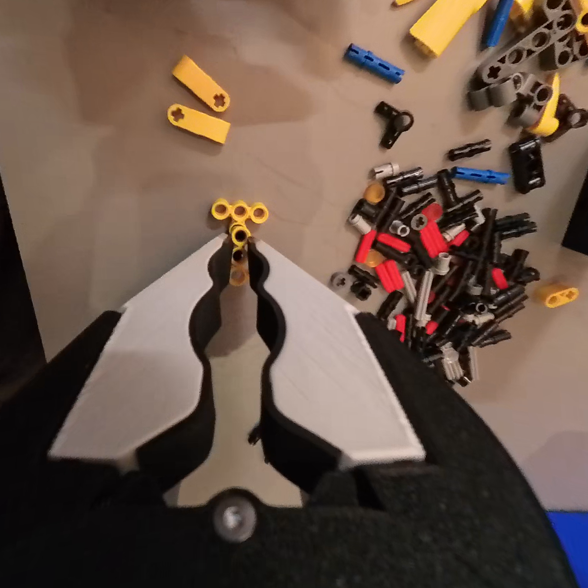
What depth does the camera see the spot at [474, 242] at?
18.9 cm
Estimate the true distance between the spot at [429, 219] and the spot at [139, 25].
14.1 cm
What's the distance from my viewpoint to the spot at [18, 258]?
17.6 cm
So how far away from us is the spot at [102, 353] in this picture?
7.9 cm
how much farther is the spot at [62, 233] compared to the spot at [309, 294]
4.6 cm
Does the spot at [429, 219] or the spot at [139, 25] sit farther from the camera?
the spot at [429, 219]
